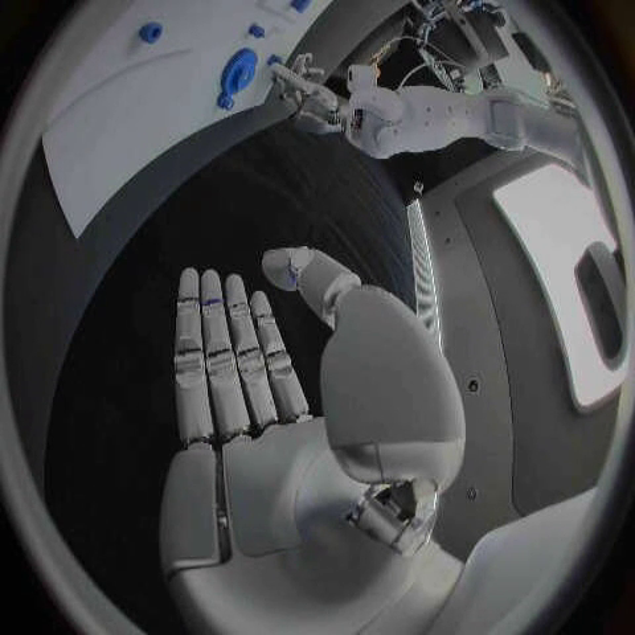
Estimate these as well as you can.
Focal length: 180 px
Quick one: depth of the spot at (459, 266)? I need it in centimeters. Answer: 143 cm.
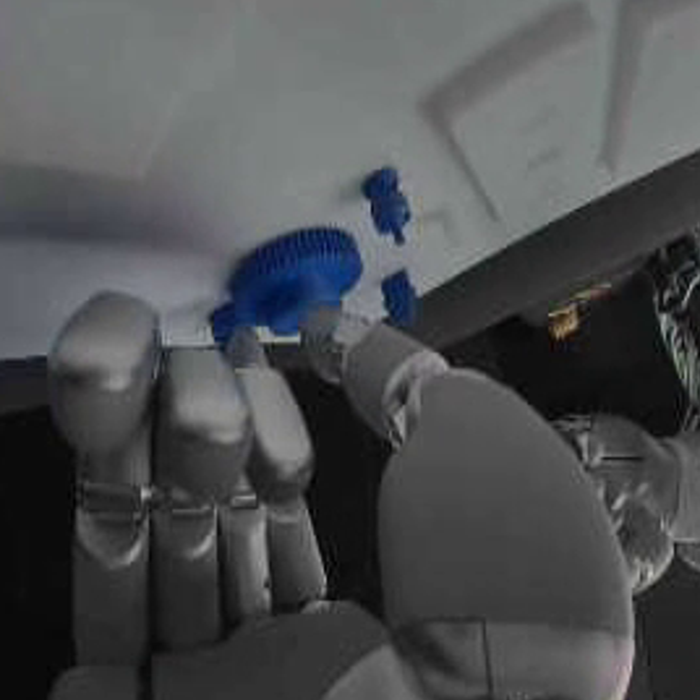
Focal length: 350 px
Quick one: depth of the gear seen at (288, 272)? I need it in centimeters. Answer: 13 cm.
